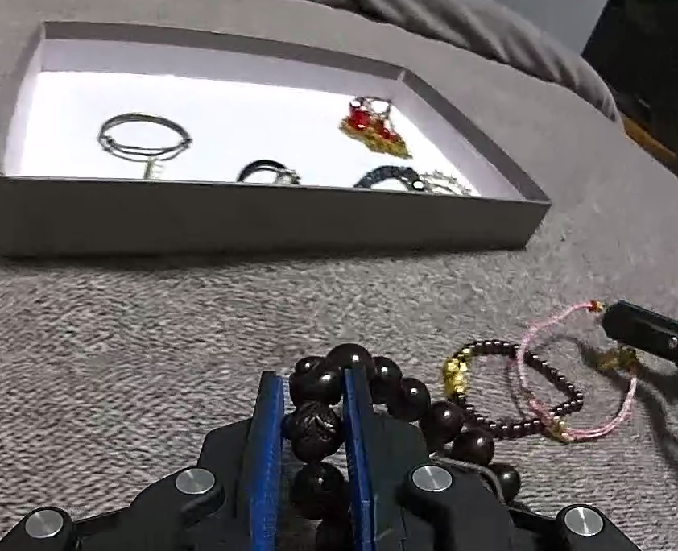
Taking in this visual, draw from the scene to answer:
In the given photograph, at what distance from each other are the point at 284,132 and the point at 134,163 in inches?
4.23

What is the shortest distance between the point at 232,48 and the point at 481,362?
0.873 feet

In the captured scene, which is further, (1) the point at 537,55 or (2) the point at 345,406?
(1) the point at 537,55

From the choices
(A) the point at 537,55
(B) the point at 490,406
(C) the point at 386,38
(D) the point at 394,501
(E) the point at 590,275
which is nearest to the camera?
(D) the point at 394,501

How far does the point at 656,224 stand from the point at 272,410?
51.8 centimetres

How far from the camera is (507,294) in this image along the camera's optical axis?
0.819 feet

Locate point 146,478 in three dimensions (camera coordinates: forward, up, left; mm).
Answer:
(117, -54, 50)

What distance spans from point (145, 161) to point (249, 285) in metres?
0.093

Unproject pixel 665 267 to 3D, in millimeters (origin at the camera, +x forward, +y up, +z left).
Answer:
(377, 6, -293)

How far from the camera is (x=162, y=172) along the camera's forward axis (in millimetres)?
228

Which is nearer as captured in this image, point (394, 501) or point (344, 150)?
point (394, 501)

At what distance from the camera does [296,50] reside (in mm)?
344

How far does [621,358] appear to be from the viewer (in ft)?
0.779

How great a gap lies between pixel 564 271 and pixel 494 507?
255 mm

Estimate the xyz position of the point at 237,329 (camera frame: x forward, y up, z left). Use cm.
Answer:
(17.4, -1.9, 3.6)

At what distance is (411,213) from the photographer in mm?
229

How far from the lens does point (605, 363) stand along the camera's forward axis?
231 millimetres

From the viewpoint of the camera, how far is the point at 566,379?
0.213 meters

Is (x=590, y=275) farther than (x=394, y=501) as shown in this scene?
Yes

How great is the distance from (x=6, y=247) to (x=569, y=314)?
273 millimetres

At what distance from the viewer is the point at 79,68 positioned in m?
0.274

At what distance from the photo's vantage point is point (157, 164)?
0.231m

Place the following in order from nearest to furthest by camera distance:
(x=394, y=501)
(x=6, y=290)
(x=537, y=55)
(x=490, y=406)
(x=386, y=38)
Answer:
(x=394, y=501) → (x=6, y=290) → (x=490, y=406) → (x=386, y=38) → (x=537, y=55)
